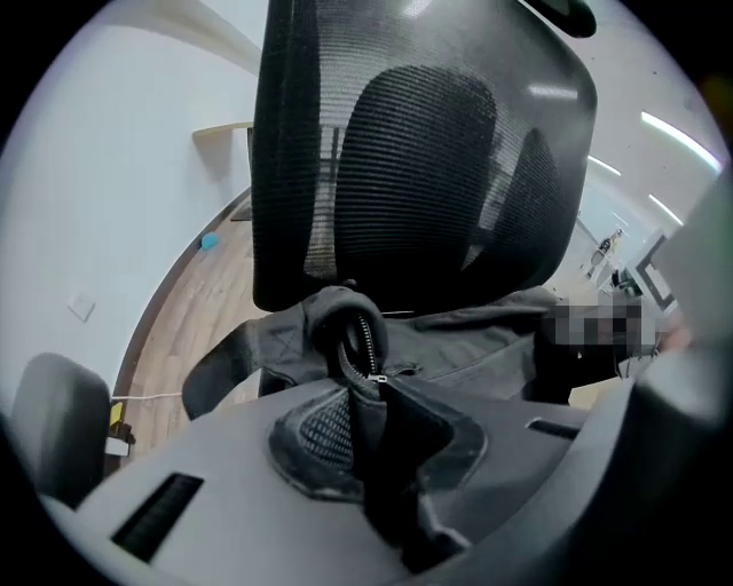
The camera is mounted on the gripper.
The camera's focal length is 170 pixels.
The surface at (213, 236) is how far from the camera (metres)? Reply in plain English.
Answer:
From the viewpoint of this photo, the surface at (213, 236) is 0.908 metres away.
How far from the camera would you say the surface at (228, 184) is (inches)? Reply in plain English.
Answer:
From where the picture was taken, the surface at (228, 184) is about 41.4 inches away.
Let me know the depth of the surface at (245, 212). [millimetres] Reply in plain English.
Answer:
The estimated depth of the surface at (245, 212) from the camera is 1173 millimetres.
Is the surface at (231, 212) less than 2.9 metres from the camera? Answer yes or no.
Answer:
Yes.
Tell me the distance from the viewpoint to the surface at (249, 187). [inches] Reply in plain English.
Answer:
The surface at (249, 187) is at a depth of 54.6 inches.
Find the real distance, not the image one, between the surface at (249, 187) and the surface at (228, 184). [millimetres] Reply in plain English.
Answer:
The 3D distance between the surface at (249, 187) and the surface at (228, 184) comes to 382 millimetres.
